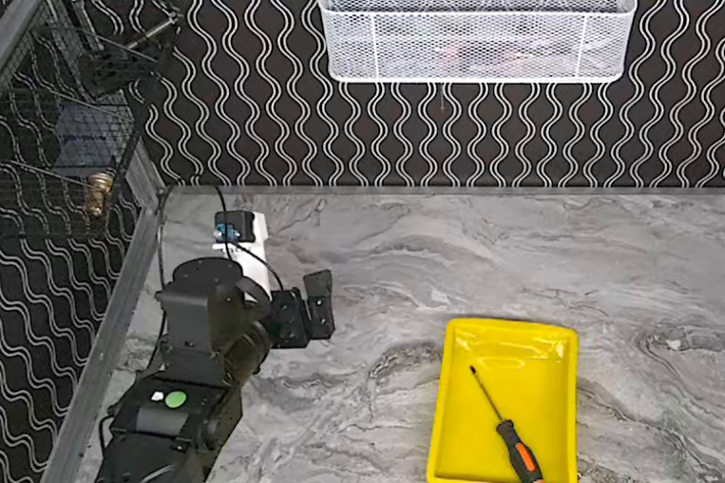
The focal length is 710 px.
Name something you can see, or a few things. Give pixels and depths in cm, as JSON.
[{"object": "orange black handled screwdriver", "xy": [524, 459], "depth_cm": 89.5}, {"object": "white wire mesh basket", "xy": [506, 22], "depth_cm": 61.6}, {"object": "black wire basket", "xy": [46, 147], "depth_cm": 95.4}, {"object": "yellow plastic bin", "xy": [530, 373], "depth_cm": 100.7}]
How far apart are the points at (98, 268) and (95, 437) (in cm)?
29.2
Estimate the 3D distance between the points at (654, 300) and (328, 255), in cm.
51.8
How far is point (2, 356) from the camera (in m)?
0.865
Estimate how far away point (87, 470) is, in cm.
92.2
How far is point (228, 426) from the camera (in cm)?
58.2
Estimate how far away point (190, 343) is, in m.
0.577
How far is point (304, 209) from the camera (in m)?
1.204
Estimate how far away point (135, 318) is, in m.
1.069
